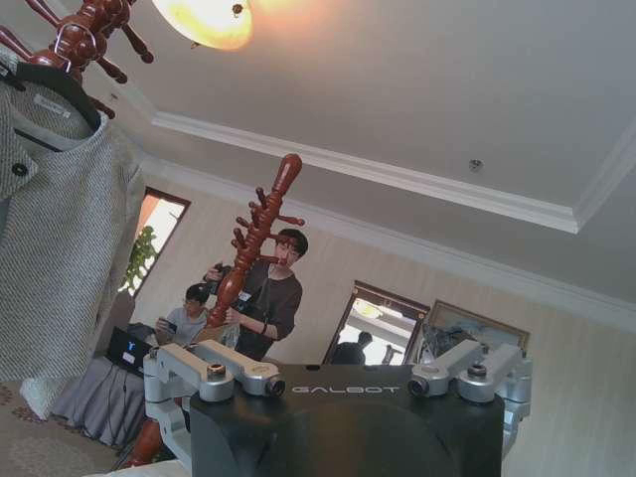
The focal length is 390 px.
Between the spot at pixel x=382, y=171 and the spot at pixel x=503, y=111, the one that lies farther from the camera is the spot at pixel x=382, y=171.
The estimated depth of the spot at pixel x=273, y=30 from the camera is 227 centimetres.
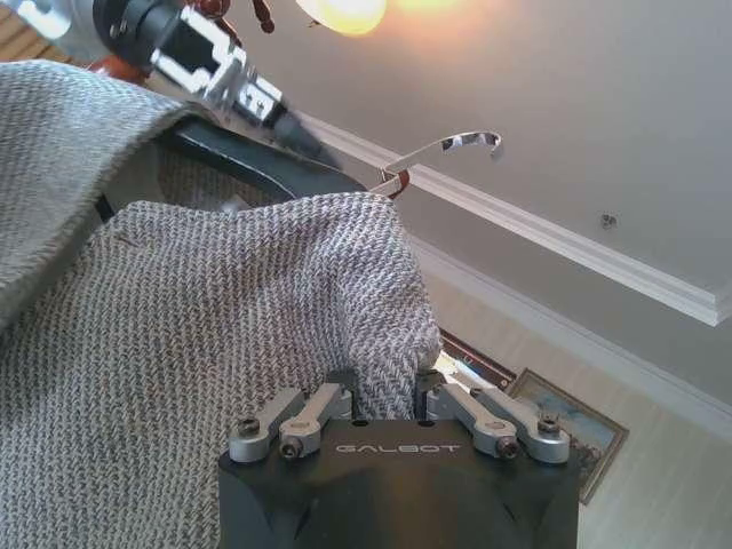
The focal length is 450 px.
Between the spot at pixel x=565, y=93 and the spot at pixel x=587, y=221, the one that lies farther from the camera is the spot at pixel x=587, y=221.
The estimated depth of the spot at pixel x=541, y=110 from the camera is 215 centimetres.
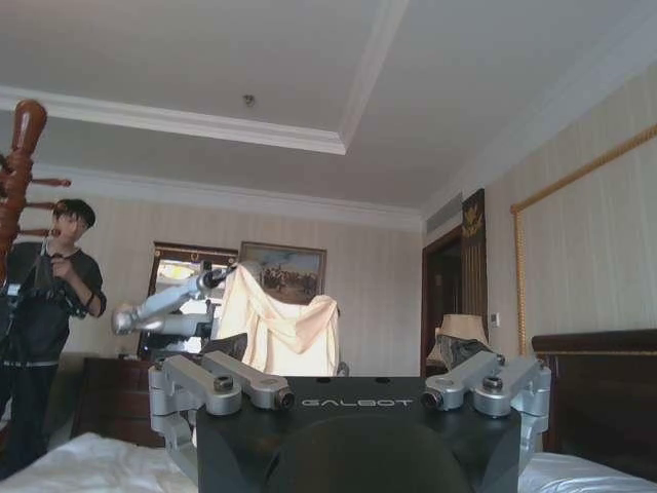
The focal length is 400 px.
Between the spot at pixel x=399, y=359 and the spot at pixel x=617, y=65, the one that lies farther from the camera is the spot at pixel x=399, y=359.
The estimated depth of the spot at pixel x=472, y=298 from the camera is 288 centimetres.
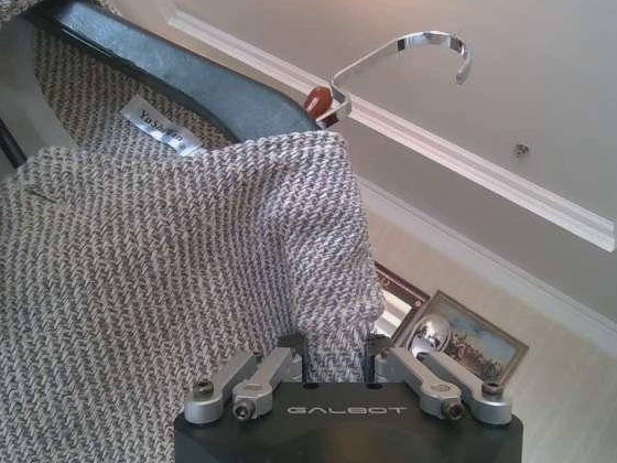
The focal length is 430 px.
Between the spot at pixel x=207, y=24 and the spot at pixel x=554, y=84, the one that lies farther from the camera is the spot at pixel x=207, y=24.
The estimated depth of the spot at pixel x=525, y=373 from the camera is 326 centimetres.
